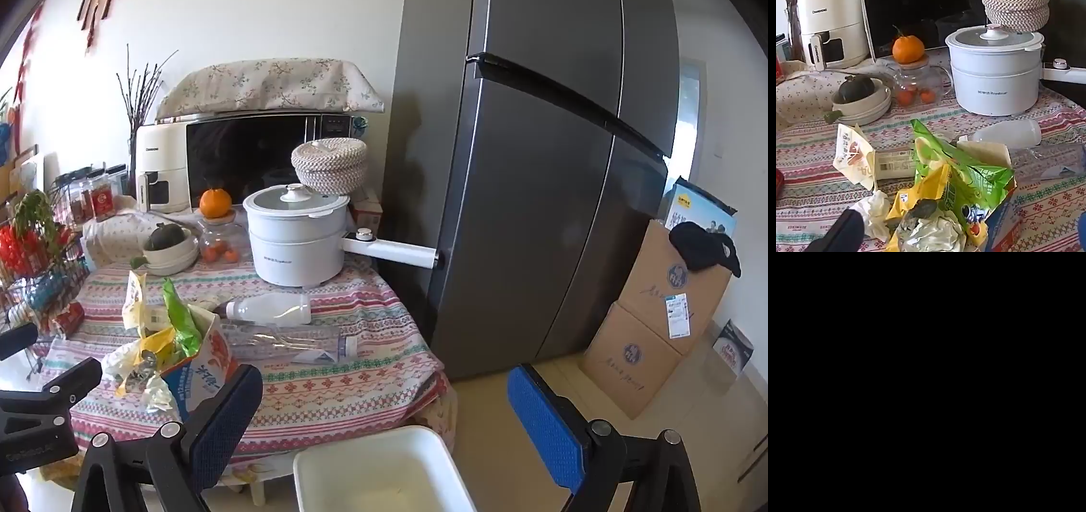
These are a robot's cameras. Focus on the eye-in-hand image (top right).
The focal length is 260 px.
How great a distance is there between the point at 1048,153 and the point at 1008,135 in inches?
3.35

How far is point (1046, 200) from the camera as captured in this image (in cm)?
36.9

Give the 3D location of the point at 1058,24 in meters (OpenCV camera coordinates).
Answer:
(0.428, -0.362, 0.756)

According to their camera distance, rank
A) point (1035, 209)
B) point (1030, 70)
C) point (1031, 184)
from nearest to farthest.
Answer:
point (1035, 209)
point (1031, 184)
point (1030, 70)

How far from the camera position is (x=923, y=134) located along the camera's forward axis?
35.7cm

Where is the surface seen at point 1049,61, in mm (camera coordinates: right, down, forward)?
(444, -255, 883)

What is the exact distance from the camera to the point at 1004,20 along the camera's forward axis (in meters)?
0.548

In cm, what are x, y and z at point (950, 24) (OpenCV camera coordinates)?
(4.8, -28.9, 68.7)

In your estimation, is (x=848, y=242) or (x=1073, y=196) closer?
(x=848, y=242)

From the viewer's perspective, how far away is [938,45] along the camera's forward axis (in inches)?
28.32

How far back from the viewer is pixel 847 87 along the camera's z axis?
2.124 feet

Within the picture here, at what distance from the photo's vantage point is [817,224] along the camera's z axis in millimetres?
398

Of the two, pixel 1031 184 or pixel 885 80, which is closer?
pixel 1031 184

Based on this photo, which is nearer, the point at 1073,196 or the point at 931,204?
the point at 931,204

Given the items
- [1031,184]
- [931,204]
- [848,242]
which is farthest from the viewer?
[1031,184]

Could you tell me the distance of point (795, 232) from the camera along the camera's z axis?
1.248 ft

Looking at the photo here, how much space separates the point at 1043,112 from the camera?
22.68 inches

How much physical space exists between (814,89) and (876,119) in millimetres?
275

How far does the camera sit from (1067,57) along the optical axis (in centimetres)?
74.8

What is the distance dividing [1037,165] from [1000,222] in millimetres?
219

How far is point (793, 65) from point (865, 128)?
17.33 inches

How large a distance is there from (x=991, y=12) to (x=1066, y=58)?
1.228ft

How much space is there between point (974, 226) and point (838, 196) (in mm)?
279
